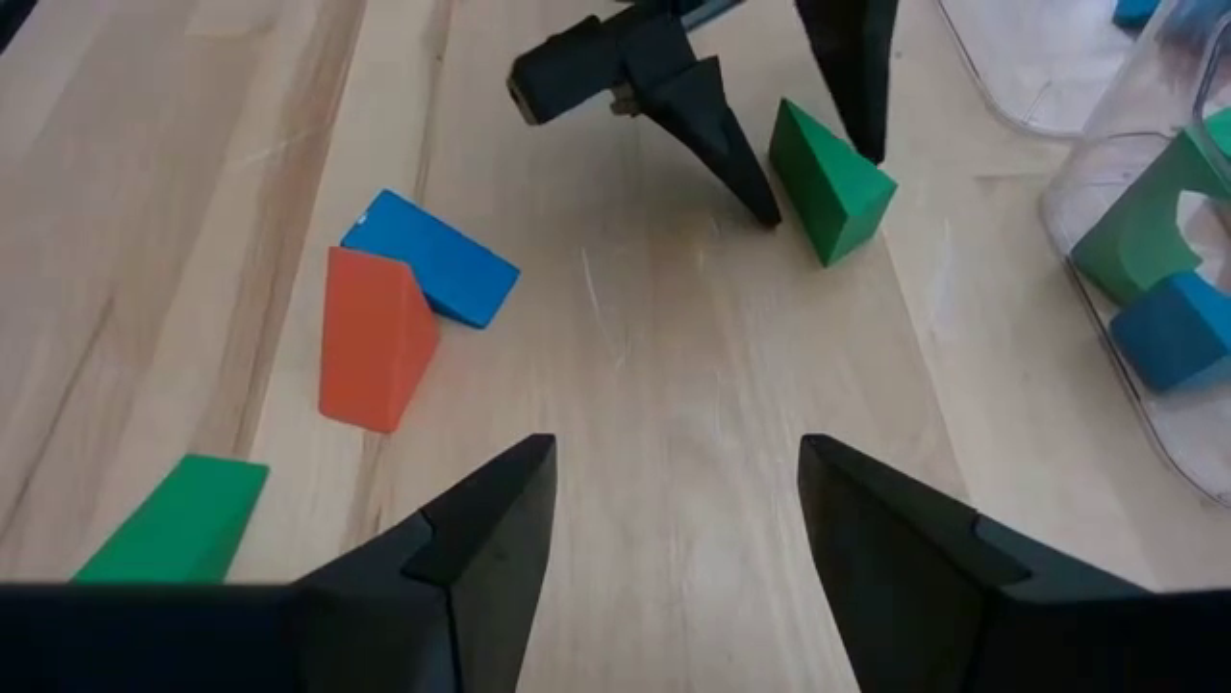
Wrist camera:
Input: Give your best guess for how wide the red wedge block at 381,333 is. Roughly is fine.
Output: approx. 4 centimetres
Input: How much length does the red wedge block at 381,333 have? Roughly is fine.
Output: approx. 6 centimetres
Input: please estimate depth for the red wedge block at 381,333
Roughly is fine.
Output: approx. 20 centimetres
